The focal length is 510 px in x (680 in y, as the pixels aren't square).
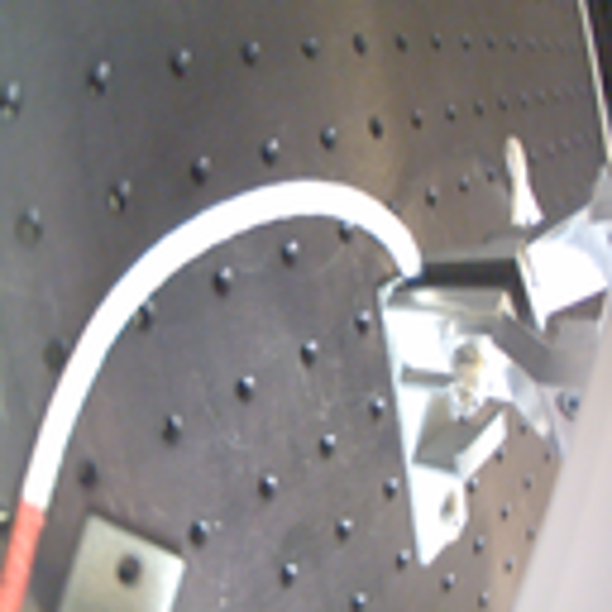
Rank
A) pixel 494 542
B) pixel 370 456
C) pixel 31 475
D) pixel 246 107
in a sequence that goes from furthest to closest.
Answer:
pixel 494 542
pixel 370 456
pixel 246 107
pixel 31 475

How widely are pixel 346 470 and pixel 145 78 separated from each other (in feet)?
0.37

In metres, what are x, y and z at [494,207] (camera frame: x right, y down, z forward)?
(0.091, -0.036, 0.228)

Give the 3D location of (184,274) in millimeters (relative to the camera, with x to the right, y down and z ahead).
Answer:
(-32, -7, 135)

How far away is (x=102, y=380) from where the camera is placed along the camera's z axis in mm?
121

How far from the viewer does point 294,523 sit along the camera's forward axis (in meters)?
0.16

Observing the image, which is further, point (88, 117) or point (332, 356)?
point (332, 356)

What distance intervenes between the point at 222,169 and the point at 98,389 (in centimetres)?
5.8

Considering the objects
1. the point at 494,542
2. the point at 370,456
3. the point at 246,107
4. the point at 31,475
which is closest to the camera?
the point at 31,475

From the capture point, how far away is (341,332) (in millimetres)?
169

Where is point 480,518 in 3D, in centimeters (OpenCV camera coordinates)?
(8.2, 7.2, 21.9)

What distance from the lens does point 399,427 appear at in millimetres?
185

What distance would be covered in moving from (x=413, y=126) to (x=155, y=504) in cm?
14.1

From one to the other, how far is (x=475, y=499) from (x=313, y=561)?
3.68 inches

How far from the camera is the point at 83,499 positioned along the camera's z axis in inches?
4.62

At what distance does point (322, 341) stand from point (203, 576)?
0.218 ft

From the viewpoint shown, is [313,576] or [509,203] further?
[509,203]

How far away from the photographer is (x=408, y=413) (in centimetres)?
18.5

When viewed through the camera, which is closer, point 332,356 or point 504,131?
point 332,356

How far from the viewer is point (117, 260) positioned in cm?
12.4

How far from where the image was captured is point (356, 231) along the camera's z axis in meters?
0.17

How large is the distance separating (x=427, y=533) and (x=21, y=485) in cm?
14.7

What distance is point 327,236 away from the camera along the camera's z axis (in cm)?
16.6
